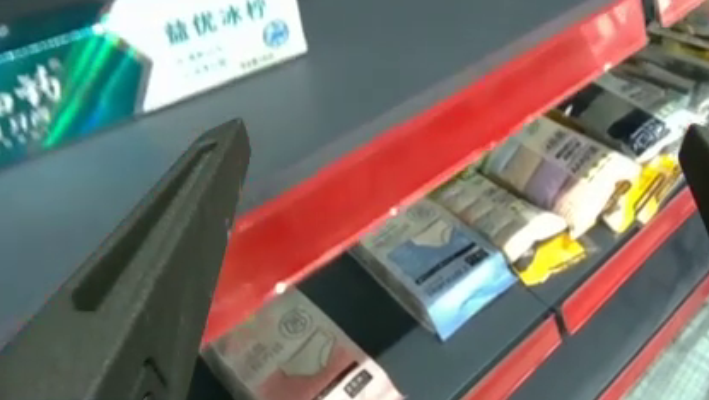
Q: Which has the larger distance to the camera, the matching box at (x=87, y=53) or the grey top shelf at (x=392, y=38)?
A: the grey top shelf
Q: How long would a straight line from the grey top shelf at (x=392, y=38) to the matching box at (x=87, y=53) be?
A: ~0.160 metres
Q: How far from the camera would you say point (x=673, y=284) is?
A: ~1.113 metres
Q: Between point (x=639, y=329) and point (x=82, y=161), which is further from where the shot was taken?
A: point (x=639, y=329)
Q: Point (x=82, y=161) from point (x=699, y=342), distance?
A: ~1.264 metres
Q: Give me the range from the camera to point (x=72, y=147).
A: ~0.300 metres
